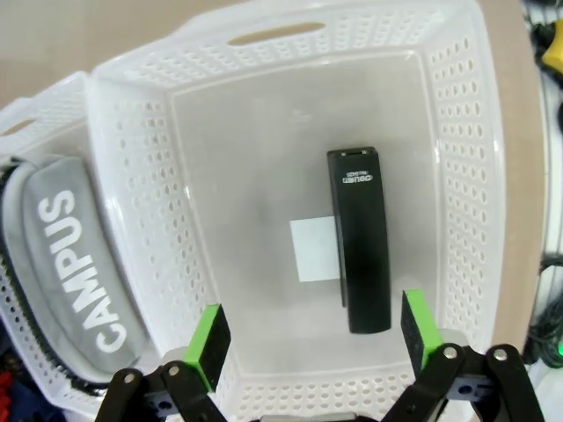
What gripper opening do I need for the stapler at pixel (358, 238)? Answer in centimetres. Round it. 3 cm
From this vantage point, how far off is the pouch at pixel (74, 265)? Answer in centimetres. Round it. 22 cm
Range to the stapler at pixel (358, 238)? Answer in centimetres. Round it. 18 cm
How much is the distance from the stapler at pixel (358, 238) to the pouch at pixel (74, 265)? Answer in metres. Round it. 0.22 m
